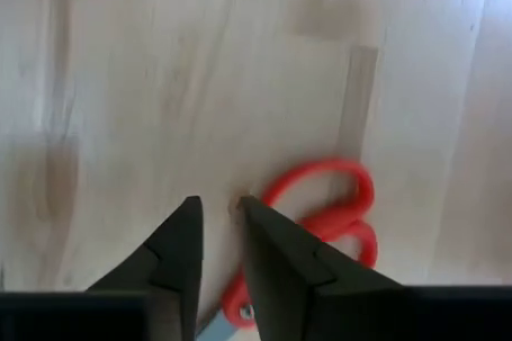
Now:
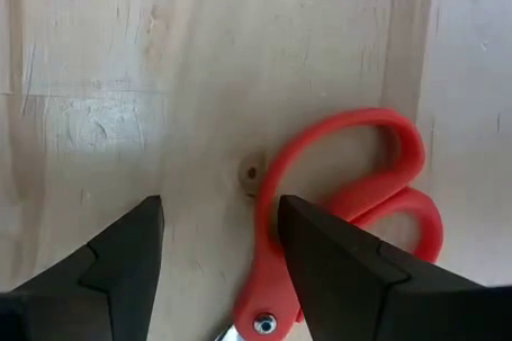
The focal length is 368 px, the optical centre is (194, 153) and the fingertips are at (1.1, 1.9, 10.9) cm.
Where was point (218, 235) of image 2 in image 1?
[217, 249]
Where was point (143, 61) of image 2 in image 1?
[163, 111]
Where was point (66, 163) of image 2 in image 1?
[94, 189]
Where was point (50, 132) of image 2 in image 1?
[81, 163]
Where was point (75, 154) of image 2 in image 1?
[102, 182]
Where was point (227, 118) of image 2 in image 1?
[225, 162]
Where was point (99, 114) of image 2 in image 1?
[123, 151]
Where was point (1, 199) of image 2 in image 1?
[34, 217]
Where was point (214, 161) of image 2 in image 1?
[213, 193]
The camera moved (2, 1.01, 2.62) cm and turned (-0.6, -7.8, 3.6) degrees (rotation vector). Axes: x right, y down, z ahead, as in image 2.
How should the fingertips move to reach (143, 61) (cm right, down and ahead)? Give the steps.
Match in image 1: (163, 111)
Lens distortion: small
With the camera's turn undone = (163, 111) rotated by (0.6, 7.8, -3.6) degrees = (210, 108)
Parallax in x = 210 − 143 = 67 px
Pixels from centre = 210 − 194 = 16 px
Depth = (focal length × move right − pixels from centre × move ahead) / parallax = (368 × 2 − 16 × 2.62) / 67 = (736 − 41.92) / 67 = 694.08 / 67 = 10.4 cm
Right of the camera = (x − centre x) × depth / focal length = (143 − 194) × 10.4 / 368 = -1.4 cm
Down from the camera = (y − centre y) × depth / focal length = (61 − 153) × 10.4 / 368 = -2.6 cm
Offset = (right, down, depth) − fingertips = (-1.4, -2.6, 10.4) − (1.1, 1.9, 10.9) = (-2.5, -4.5, -0.5) cm
Would closing now pinch that exact spot? no
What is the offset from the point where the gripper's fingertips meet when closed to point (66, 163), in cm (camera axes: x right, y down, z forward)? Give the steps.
Match in image 1: (94, 189)
Lens distortion: small
With the camera's turn undone = (94, 189) rotated by (0.6, 7.8, -3.6) degrees = (148, 189)
Parallax in x = 148 − 66 = 82 px
Pixels from centre = 148 − 194 = -46 px
Depth = (focal length × move right − pixels from centre × move ahead) / parallax = (368 × 2 − (-46) × 2.62) / 82 = (736 − (-120.52)) / 82 = 856.52 / 82 = 10.4 cm
Right of the camera = (x − centre x) × depth / focal length = (66 − 194) × 10.4 / 368 = -3.6 cm
Down from the camera = (y − centre y) × depth / focal length = (163 − 153) × 10.4 / 368 = 0.3 cm
Offset = (right, down, depth) − fingertips = (-3.6, 0.3, 10.4) − (1.1, 1.9, 10.9) = (-4.7, -1.6, -0.5) cm
Would closing now pinch that exact spot? maybe
